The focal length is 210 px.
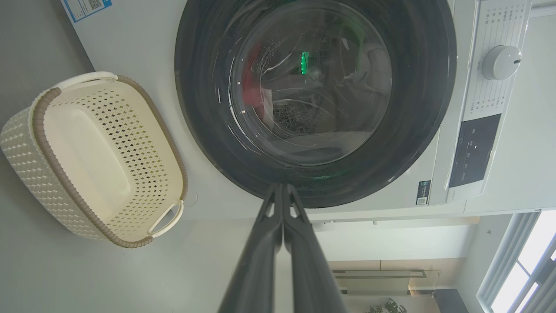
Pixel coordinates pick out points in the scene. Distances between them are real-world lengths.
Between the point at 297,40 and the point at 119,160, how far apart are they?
1.477ft

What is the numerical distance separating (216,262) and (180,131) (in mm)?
700

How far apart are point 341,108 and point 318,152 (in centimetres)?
10.2

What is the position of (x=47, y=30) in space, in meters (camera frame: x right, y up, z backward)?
(-0.442, 0.261, -0.372)

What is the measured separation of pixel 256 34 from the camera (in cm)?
38.0

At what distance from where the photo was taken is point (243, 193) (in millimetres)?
509

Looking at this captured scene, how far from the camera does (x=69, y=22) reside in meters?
0.366

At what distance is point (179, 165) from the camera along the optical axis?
477mm

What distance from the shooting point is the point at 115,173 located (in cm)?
47.3

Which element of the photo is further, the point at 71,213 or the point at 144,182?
the point at 144,182

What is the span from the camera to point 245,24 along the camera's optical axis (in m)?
0.360

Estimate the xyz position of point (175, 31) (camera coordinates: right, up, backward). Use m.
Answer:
(-0.178, 0.234, -0.361)

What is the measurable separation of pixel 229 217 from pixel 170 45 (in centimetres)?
39.1

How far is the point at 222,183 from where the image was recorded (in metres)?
0.498

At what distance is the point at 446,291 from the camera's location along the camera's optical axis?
9.155ft

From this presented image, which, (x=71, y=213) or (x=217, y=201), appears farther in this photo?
(x=217, y=201)

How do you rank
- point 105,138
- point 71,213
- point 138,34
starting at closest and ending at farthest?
point 71,213 → point 138,34 → point 105,138

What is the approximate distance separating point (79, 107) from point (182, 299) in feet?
2.061

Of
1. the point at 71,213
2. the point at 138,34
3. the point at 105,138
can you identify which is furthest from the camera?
the point at 105,138

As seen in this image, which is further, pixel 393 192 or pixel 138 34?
pixel 393 192

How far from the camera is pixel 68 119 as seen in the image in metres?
0.378

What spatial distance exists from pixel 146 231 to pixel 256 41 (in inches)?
17.15

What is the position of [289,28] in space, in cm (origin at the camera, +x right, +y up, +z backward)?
(2.0, 25.2, -38.4)
